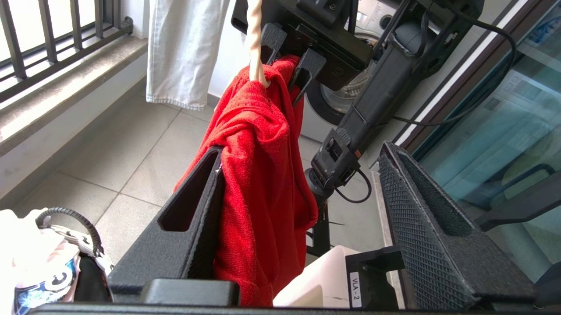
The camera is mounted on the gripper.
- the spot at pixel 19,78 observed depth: 33.2 inches
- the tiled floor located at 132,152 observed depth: 48.2 inches
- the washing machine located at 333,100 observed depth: 60.3 inches
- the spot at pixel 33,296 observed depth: 20.3 inches
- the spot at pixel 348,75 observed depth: 9.3 inches
